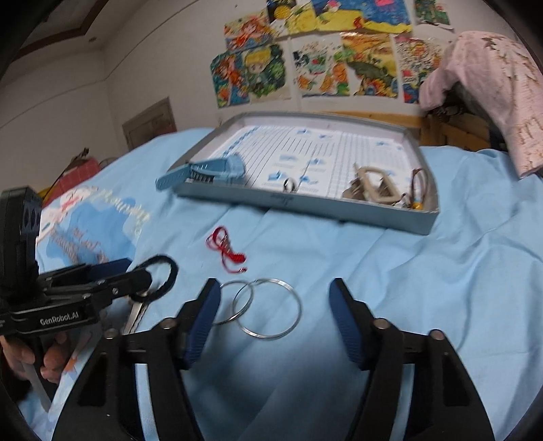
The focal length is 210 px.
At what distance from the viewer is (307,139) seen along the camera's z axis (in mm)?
338

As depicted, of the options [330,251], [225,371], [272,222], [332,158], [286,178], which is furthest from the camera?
[332,158]

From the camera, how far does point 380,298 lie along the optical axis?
0.389ft

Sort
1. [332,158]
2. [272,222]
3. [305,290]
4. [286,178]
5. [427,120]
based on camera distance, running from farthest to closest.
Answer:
[427,120] > [332,158] > [286,178] > [272,222] > [305,290]

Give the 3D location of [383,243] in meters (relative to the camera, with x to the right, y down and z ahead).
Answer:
(0.097, 0.013, 0.166)

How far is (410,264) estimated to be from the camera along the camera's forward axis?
0.129m

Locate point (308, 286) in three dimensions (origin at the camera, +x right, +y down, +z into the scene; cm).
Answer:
(2.6, 4.2, 14.9)

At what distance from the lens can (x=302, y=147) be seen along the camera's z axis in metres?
0.322

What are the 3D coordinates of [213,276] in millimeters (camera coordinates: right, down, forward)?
(-51, 40, 170)

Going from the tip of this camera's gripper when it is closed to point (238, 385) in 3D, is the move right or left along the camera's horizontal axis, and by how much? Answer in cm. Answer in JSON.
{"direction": "left", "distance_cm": 2.1}

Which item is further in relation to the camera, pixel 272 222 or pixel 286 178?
pixel 286 178

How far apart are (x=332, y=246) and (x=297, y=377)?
119 mm

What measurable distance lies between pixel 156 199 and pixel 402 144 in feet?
1.419

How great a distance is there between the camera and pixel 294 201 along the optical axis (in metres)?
0.212

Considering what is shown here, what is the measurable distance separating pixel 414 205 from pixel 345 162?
0.438 ft

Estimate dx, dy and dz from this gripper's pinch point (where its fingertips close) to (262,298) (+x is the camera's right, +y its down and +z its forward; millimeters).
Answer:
(-9, 13, 14)

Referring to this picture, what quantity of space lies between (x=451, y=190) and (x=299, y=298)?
0.245m

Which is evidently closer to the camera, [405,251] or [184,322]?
[184,322]

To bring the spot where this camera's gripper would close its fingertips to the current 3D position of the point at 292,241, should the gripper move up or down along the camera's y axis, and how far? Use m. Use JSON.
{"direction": "up", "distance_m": 0.025}

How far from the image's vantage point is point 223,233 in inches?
8.70

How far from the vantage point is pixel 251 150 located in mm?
329

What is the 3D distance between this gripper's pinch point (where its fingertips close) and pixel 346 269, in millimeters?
61

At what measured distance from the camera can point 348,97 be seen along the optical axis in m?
0.857

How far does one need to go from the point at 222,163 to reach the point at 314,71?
3.221 feet

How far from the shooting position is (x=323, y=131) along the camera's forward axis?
0.364 metres

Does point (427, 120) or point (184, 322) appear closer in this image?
point (184, 322)

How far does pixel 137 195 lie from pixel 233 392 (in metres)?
0.323
